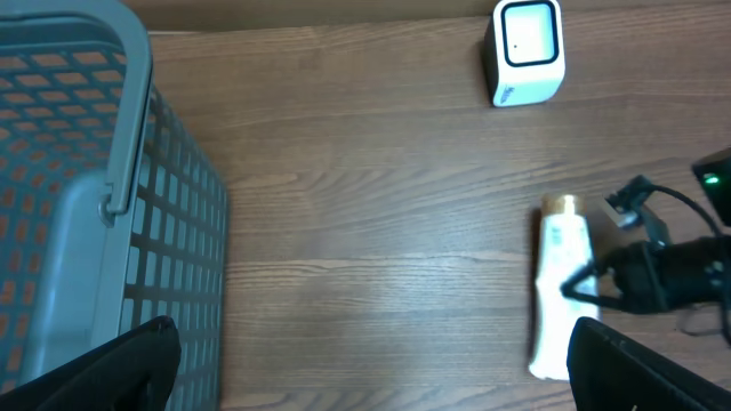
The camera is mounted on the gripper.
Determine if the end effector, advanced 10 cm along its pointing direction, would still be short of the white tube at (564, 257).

Yes.

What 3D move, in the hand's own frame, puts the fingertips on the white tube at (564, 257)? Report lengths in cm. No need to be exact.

Right: 23 cm, down: 17 cm, forward: 29 cm.

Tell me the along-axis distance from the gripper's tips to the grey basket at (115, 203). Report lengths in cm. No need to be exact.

13 cm.

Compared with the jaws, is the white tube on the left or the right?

Right.

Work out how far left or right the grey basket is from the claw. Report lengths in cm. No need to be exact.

Left: 15 cm.

